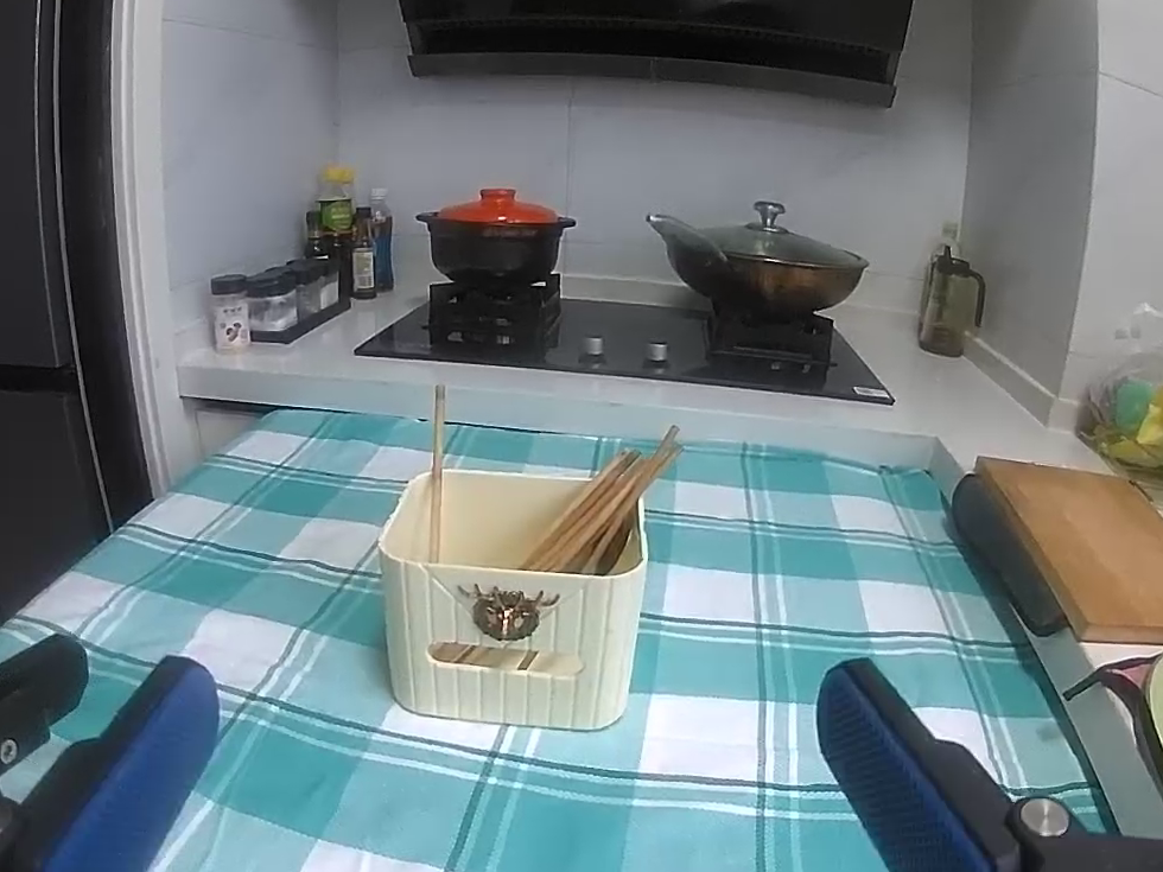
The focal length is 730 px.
Taking depth into account, what's the distance between the container located at x=490, y=638 and the pot located at x=497, y=236? Answer in centimeters. No need to be exact.

74

Can you estimate how wide the pot located at x=497, y=236 actually is? Answer in centimeters. No need to be exact.

20

